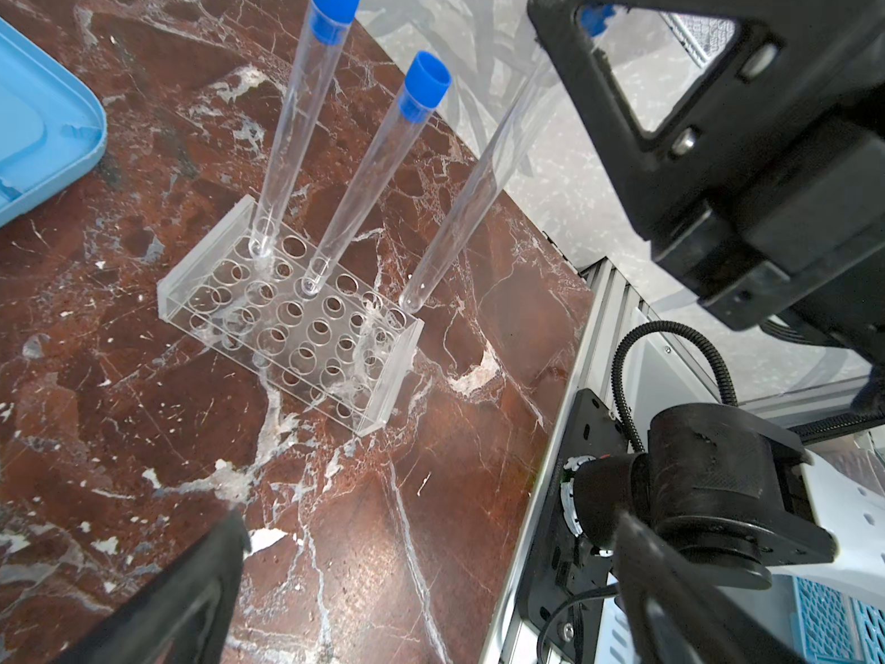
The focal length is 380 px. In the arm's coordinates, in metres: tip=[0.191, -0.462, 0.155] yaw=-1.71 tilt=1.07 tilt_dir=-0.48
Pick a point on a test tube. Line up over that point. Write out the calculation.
Test tube: pixel (428, 80)
Going straight down, the gripper lands at: (283, 549)
Gap right in the picture ≈ -0.012 m (as if seen from straight overhead; perspective puts the point's pixel right of the landing spot)
Gap up in the picture ≈ 0.140 m
Picture right, in the arm's axes = (cos(yaw), sin(yaw)) = (cos(-1.71), sin(-1.71)) = (-0.139, -0.990)
Picture up, in the arm's axes = (-sin(yaw), cos(yaw)) = (0.990, -0.139)
Move = gap right * picture right + gap up * picture up = -0.012 * (-0.139, -0.990) + 0.140 * (0.990, -0.139) = (0.140, -0.008) m
Goal = tip + move = (0.191, -0.462) + (0.140, -0.008) = (0.331, -0.470) m
Length of the move = sqrt(0.140^2 + (-0.008)^2) = 0.140 m
Already lined up (within 0.02 m)? 0.140 >= 0.02, so no
